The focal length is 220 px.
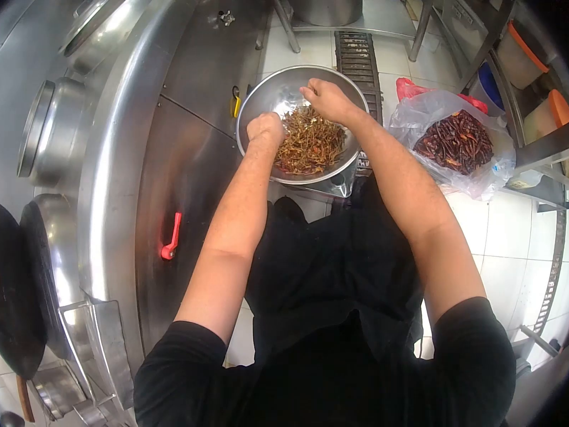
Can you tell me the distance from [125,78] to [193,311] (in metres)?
0.364

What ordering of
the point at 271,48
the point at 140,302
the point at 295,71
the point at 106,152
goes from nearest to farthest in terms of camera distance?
the point at 106,152
the point at 140,302
the point at 295,71
the point at 271,48

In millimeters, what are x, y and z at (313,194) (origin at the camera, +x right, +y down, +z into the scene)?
(120, -76, 890)

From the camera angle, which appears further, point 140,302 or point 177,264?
point 177,264

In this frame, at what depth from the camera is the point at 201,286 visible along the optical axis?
287mm

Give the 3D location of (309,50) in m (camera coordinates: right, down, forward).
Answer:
(0.153, -0.863, 0.919)

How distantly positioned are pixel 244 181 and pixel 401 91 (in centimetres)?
49.1

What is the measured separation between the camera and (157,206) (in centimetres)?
34.4

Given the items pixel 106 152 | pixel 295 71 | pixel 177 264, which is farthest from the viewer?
pixel 295 71

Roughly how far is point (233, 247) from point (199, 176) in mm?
206

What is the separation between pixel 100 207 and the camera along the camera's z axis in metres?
0.219

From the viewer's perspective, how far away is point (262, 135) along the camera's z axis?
1.467 ft

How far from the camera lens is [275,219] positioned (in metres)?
0.512

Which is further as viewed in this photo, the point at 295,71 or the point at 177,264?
the point at 295,71

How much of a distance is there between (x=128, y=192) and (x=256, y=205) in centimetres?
22.2

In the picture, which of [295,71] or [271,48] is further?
[271,48]

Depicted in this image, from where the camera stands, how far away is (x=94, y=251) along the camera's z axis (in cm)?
21.5

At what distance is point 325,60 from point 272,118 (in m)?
0.754

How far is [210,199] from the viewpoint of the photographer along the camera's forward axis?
19.62 inches

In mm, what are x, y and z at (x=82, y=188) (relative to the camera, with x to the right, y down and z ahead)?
(-297, -38, 218)

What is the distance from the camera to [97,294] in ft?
0.706

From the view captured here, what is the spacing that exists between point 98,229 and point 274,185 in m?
0.751

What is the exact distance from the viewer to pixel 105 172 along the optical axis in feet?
0.724
